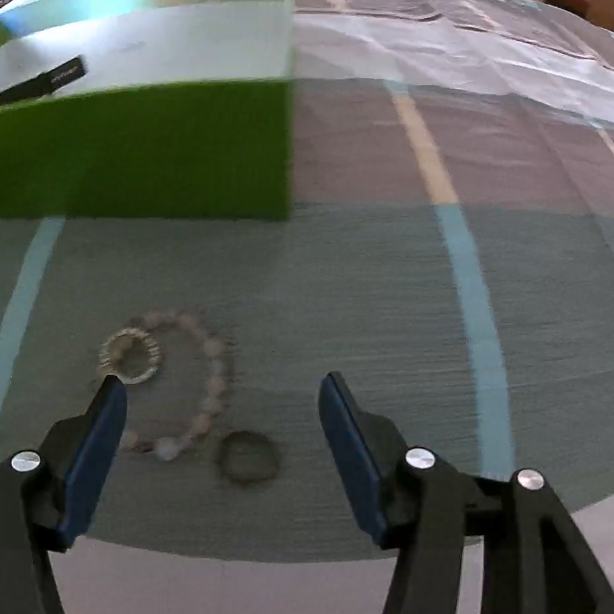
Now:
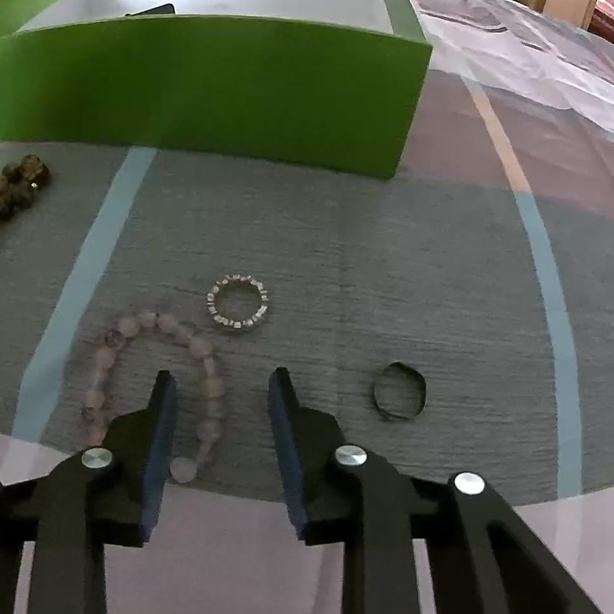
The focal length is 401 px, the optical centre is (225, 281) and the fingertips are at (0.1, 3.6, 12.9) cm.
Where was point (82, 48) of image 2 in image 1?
out of view
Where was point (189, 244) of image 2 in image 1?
[90, 312]
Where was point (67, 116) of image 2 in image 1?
out of view
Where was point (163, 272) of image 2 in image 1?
[68, 343]
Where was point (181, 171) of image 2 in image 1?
[85, 239]
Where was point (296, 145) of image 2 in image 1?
[188, 201]
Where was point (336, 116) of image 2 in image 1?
[216, 170]
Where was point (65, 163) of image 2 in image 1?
out of view
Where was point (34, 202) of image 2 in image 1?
out of view
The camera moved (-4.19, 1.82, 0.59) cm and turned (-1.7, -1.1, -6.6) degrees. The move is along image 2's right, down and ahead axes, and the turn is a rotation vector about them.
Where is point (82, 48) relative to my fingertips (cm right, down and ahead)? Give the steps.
Match in image 1: out of view, so can't triangulate
Depth by eye ≈ 14.8 cm
Right of the camera ≈ -6.4 cm
Down from the camera ≈ -10.4 cm
From the fingertips = (right, down, depth) − fingertips = (-6.4, -10.4, 14.8) − (0.1, 3.6, 12.9) = (-6.5, -14.0, 1.9) cm
Would closing now pinch that exact spot? no
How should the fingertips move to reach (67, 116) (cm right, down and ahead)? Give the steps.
Match in image 1: out of view, so can't triangulate
Depth by eye ≈ 18.7 cm
Right of the camera ≈ -8.3 cm
Down from the camera ≈ -8.7 cm
From the fingertips = (right, down, depth) − fingertips = (-8.3, -8.7, 18.7) − (0.1, 3.6, 12.9) = (-8.4, -12.3, 5.8) cm
Would closing now pinch that exact spot? no
